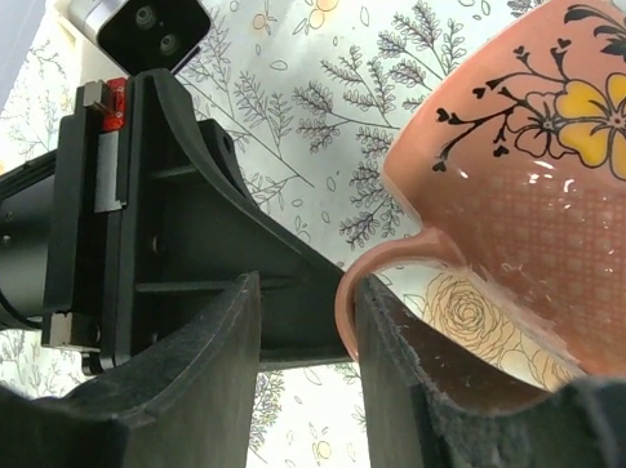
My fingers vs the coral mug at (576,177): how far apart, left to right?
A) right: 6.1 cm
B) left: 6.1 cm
A) right: 6.1 cm
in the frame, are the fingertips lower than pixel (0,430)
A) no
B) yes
A) no
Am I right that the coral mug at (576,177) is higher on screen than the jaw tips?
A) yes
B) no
A) yes
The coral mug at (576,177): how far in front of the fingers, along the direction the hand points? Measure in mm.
6 mm
